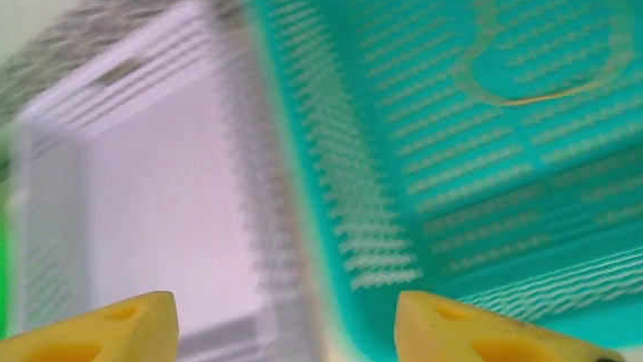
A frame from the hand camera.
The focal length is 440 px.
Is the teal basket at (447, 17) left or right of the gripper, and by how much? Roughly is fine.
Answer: About 13 cm to the right, I think.
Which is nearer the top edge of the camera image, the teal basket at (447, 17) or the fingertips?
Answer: The teal basket at (447, 17) is closer to the top edge than the fingertips.
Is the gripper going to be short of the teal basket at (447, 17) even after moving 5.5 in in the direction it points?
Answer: Yes.
